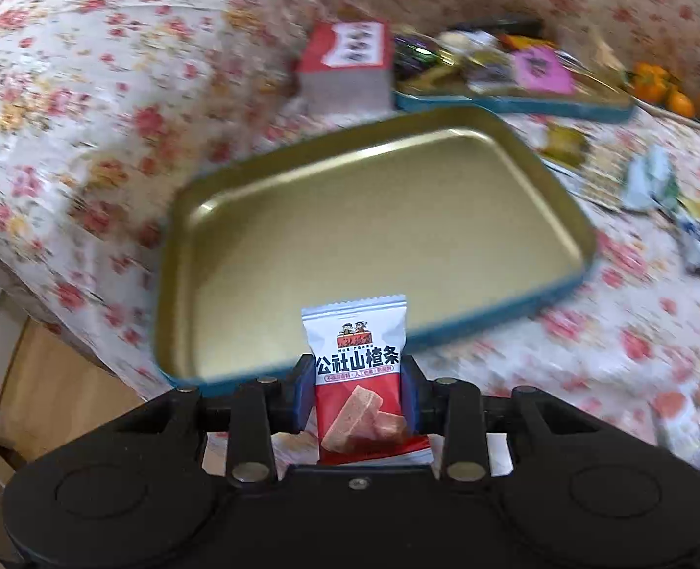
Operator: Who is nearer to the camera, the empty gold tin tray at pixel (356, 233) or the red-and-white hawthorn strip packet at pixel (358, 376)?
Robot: The red-and-white hawthorn strip packet is nearer the lens.
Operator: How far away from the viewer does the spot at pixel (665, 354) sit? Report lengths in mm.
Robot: Maybe 179 millimeters.
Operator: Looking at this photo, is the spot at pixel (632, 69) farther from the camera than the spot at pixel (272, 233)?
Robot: yes
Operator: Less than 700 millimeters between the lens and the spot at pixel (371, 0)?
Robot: yes
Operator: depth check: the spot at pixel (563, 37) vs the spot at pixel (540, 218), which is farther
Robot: It would be the spot at pixel (563, 37).
